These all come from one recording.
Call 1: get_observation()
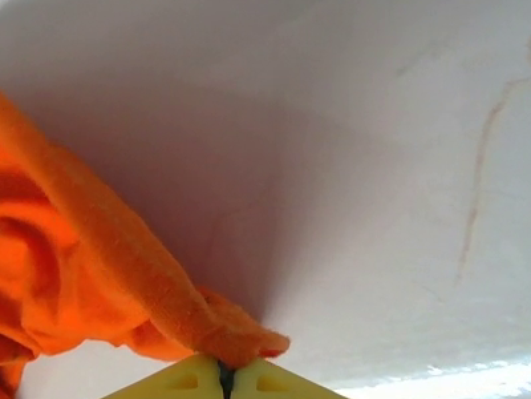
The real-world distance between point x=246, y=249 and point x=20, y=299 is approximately 5.3in.
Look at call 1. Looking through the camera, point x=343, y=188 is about 8.3in away.
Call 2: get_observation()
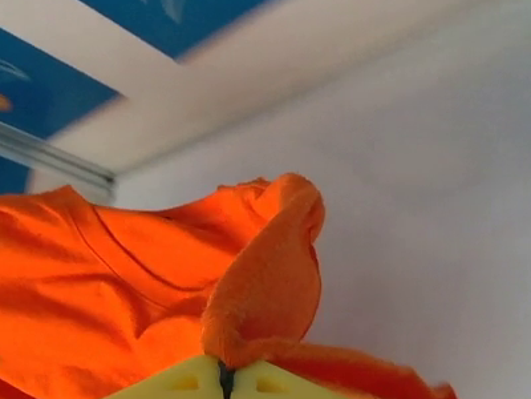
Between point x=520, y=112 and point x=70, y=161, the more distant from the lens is point x=70, y=161.
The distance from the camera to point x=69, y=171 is 38.4in.
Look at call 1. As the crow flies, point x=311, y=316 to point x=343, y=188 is 2.3in.
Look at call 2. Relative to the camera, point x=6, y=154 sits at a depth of 35.5in.
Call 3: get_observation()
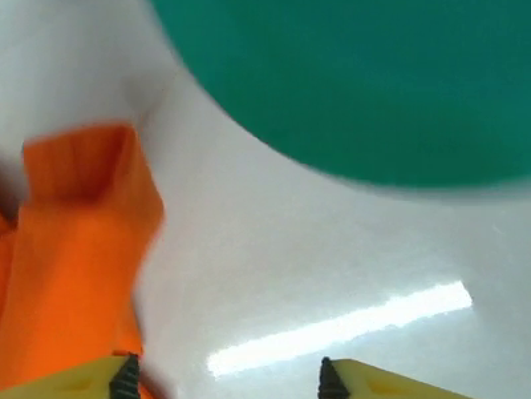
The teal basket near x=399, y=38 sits 5.9in from the camera.
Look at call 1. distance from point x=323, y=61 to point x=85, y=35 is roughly 4.6in
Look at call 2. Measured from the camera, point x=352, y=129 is 24.4in away.
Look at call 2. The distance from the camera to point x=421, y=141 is 21.7in.
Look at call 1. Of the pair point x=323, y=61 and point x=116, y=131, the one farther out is point x=116, y=131.
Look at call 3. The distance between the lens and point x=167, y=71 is 6.6in.
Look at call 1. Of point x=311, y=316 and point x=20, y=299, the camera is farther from point x=20, y=299.
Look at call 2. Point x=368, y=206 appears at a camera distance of 22.4in.
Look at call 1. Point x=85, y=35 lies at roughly 9.5in from the camera.
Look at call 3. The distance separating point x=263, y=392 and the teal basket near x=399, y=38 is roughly 6.0in.
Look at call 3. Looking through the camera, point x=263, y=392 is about 8.7in away.
